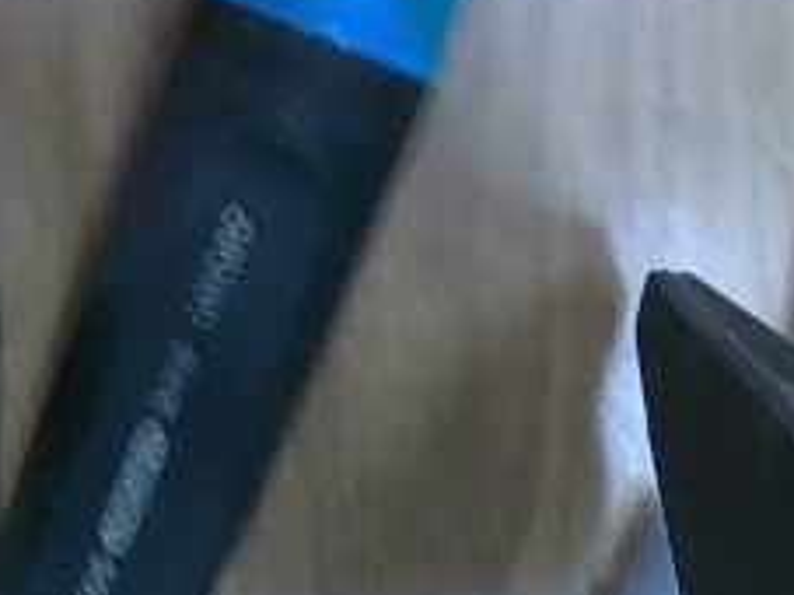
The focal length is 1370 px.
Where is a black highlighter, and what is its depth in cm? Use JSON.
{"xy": [239, 292], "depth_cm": 14.5}
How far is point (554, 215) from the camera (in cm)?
16.0
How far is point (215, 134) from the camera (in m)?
0.143
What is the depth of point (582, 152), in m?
0.160
